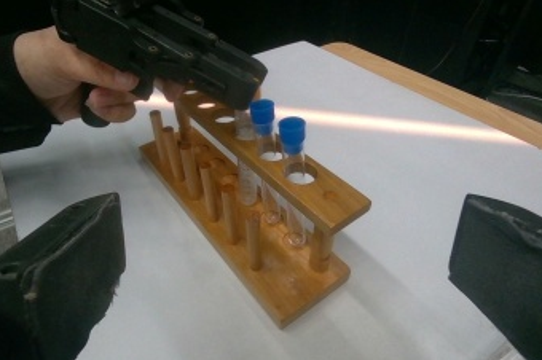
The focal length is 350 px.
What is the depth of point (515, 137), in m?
0.433
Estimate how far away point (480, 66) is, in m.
1.469
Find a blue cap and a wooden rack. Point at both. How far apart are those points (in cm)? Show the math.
Blue cap: at (292, 125), depth ≈ 20.7 cm
Wooden rack: at (290, 276), depth ≈ 25.2 cm
Offset in the image plane ≈ 10.2 cm
Depth offset = 25.2 − 20.7 = 4.5 cm
Straight-line distance = √(offset in the image plane² + depth offset²) = √(10.2² + 4.5²) = 11.1 cm
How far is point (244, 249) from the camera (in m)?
0.270
